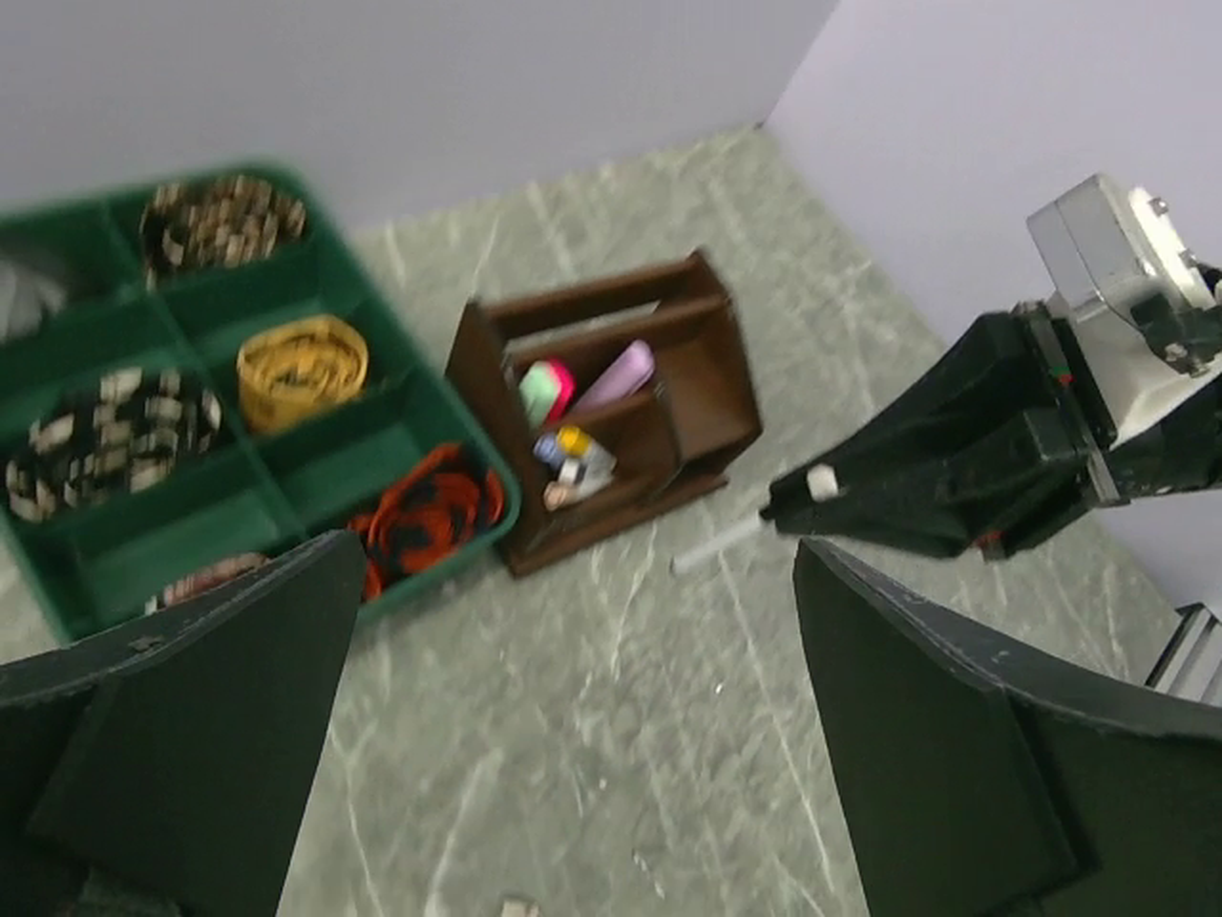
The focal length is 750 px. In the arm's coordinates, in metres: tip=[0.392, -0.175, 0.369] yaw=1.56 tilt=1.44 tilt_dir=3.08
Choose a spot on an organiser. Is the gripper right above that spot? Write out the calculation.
Organiser: pixel (673, 434)
Going straight down, the gripper lands at: (398, 788)
Gap right in the image ≈ 0.135 m
Gap up in the image ≈ 0.212 m
Image right, in the arm's axes = (cos(yaw), sin(yaw)) = (cos(1.56), sin(1.56)) = (0.011, 1.000)
Image up, in the arm's axes = (-sin(yaw), cos(yaw)) = (-1.000, 0.011)
Move = gap right × image right + gap up × image up = 0.135 × (0.011, 1.000) + 0.212 × (-1.000, 0.011) = (-0.211, 0.137) m
Goal = tip + move = (0.392, -0.175) + (-0.211, 0.137) = (0.181, -0.038) m
Length of the move = √((-0.211)² + 0.137²) = 0.252 m
Lined up (within 0.02 m)? 0.252 ≥ 0.02, so no
